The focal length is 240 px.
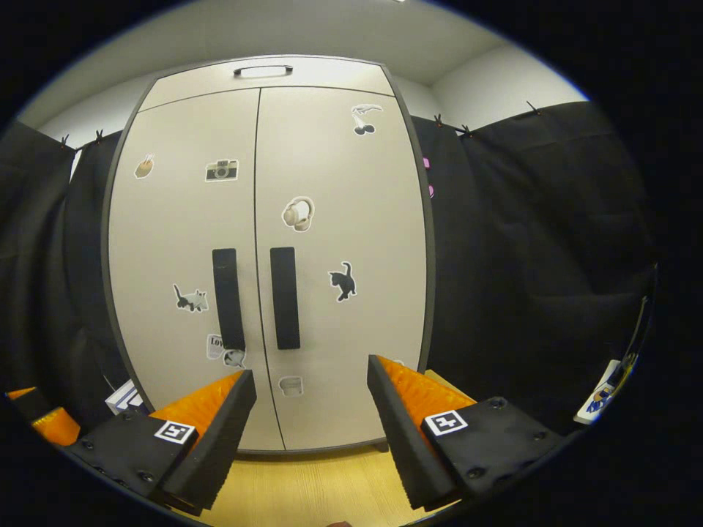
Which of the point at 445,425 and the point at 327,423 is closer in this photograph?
the point at 445,425

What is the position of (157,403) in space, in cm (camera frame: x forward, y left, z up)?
(26.1, 36.7, -32.5)

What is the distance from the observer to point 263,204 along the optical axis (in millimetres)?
299

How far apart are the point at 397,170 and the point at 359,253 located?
170mm

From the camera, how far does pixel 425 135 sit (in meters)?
0.963

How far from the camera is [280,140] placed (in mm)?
301

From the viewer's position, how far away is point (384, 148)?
1.138 feet

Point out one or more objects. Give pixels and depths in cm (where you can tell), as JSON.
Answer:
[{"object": "tall beige shoe cabinet", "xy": [267, 220], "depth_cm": 30.2}, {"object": "small handle", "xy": [263, 71]}]

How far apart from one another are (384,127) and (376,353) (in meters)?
0.435

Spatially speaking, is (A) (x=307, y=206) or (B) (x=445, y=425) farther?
(A) (x=307, y=206)

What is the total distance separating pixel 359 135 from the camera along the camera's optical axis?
0.335m

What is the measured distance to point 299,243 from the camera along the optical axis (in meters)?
0.315

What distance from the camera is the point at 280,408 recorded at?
0.324 meters

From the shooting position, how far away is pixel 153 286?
0.257 m

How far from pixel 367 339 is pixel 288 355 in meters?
0.125

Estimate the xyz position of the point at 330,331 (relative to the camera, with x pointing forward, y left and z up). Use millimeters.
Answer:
(335, 29, -114)

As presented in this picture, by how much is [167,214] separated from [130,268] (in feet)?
0.391
